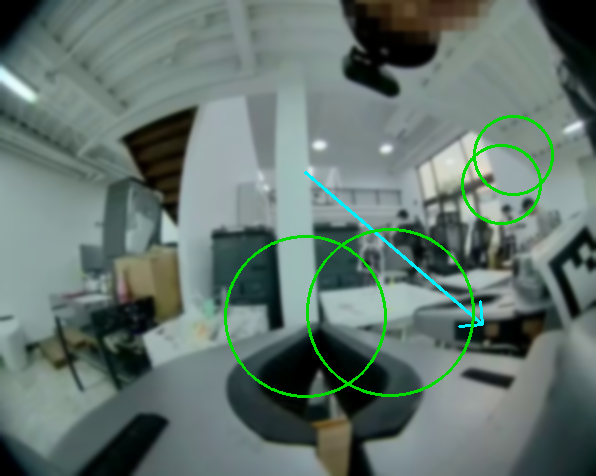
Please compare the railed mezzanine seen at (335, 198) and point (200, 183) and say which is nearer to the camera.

Point (200, 183)

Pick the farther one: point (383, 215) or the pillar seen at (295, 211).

Point (383, 215)

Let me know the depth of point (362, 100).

About 11.2 ft

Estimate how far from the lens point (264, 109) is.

About 10.7 ft

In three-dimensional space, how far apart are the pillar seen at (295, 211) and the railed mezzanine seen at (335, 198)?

About 19.8 ft

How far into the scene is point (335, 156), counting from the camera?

About 20.1 ft

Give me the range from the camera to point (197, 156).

About 4.1 ft

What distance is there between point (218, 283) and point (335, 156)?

About 21.4 ft

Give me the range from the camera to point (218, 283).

About 3.9 ft

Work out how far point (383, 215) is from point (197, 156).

About 22.2 ft

